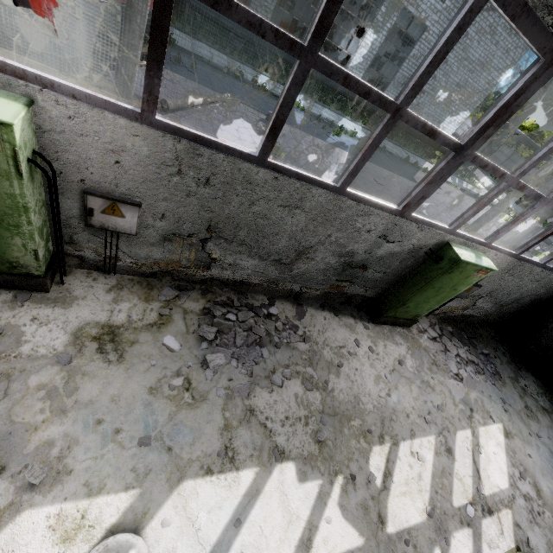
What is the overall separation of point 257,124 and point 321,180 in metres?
9.42

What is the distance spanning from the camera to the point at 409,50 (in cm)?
2352

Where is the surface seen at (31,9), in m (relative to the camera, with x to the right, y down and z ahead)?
(-5.09, -5.54, 5.75)

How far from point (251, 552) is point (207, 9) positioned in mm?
23029

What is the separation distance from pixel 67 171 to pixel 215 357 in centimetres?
312

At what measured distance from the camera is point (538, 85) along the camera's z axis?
338cm

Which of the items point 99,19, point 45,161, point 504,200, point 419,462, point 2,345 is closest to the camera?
point 45,161

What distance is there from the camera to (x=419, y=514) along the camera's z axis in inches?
174

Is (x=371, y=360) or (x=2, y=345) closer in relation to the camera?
(x=2, y=345)

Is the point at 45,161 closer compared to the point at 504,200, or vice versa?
the point at 45,161

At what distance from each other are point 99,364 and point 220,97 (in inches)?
440

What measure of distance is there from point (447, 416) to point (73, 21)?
37.9 feet

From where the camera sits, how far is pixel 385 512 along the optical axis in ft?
13.8

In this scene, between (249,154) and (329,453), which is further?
(329,453)

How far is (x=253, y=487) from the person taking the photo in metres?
3.63

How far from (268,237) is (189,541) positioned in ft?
13.0

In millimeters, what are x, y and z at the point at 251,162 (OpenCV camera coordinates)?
(-313, -1442, 3510)

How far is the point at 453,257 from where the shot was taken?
5371 mm

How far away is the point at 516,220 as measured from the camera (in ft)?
18.0

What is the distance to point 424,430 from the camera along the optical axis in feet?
18.1

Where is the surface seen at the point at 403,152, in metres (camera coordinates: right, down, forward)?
(10.14, -9.94, 22.16)

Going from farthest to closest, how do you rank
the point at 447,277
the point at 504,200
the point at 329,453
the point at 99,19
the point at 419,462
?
the point at 504,200, the point at 99,19, the point at 447,277, the point at 419,462, the point at 329,453

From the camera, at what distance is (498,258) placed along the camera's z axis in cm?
642
